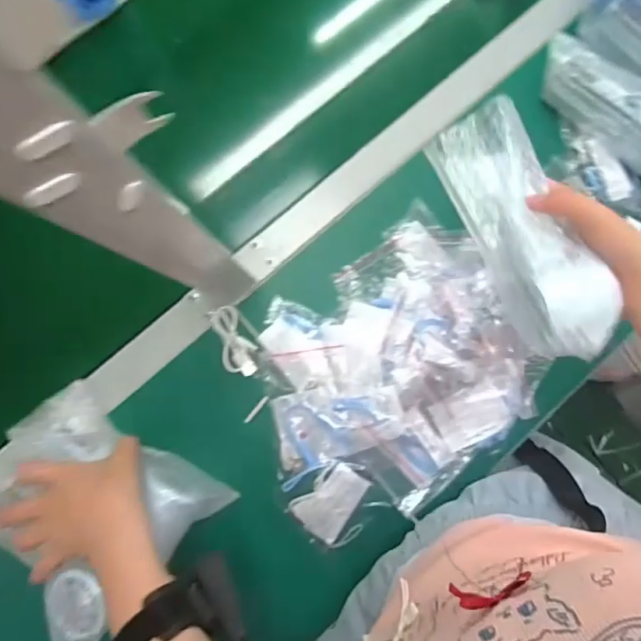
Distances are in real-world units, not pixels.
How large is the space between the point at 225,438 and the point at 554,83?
494 millimetres

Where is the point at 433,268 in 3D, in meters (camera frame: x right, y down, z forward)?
(0.118, -0.054, 0.531)

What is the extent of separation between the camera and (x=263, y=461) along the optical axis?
54.1 cm

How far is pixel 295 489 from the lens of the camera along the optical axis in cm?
52.7

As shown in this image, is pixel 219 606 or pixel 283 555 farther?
pixel 283 555

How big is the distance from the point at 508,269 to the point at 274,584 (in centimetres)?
37.8

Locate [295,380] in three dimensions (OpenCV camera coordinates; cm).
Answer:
(-2.4, 5.9, 53.8)

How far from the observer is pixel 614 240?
0.357 meters

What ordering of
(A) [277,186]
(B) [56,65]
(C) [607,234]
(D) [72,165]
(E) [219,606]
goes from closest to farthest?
(D) [72,165] < (C) [607,234] < (E) [219,606] < (B) [56,65] < (A) [277,186]

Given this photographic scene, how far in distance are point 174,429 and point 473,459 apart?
29.7 centimetres

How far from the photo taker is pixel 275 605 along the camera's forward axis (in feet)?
1.741

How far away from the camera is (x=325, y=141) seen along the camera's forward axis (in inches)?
41.03

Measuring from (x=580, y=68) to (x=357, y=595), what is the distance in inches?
21.61

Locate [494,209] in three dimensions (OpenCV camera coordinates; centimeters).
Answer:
(12.9, -8.3, 37.5)

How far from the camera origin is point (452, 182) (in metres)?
0.382

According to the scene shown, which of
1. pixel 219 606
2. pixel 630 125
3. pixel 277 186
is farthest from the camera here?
pixel 277 186

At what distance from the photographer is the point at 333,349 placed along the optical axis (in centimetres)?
52.5

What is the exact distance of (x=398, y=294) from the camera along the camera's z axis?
0.528m

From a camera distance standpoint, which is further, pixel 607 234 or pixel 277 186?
pixel 277 186

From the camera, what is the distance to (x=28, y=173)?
185 millimetres

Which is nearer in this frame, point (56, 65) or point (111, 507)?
point (111, 507)

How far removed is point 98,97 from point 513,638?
0.642m

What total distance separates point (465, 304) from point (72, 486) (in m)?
0.384
